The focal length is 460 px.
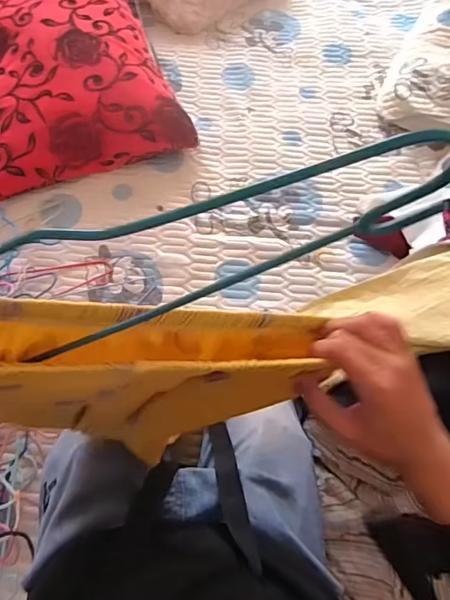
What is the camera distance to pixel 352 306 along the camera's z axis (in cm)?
72.6

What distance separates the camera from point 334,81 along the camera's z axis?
3.768 ft

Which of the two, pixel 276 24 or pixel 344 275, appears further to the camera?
pixel 276 24

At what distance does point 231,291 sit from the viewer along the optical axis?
36.37 inches

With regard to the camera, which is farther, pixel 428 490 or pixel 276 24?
pixel 276 24

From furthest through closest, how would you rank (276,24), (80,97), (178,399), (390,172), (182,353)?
1. (276,24)
2. (390,172)
3. (80,97)
4. (178,399)
5. (182,353)

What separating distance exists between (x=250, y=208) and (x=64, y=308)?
0.753 m

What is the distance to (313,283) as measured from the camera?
3.107 ft

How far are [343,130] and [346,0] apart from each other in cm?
48.1

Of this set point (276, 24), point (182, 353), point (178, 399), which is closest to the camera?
point (182, 353)

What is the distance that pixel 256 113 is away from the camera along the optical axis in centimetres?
108.8

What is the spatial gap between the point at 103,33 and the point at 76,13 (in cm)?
8.7

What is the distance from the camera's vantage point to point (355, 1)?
1.254 metres

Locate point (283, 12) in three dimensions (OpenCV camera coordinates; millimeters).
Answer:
(167, -829, 1220)

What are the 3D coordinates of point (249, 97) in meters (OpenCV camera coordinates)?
(0.060, -0.517, 1.102)

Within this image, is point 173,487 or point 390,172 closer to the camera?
point 173,487

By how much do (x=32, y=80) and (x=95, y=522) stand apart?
2.759 feet

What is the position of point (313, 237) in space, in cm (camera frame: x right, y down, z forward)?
(18.0, -13.9, 97.8)

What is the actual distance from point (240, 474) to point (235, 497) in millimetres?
32

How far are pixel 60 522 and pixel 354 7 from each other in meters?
1.414

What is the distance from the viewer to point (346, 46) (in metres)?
1.193

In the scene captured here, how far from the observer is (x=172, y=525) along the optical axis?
0.617 metres

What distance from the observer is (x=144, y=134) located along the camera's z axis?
3.041 feet
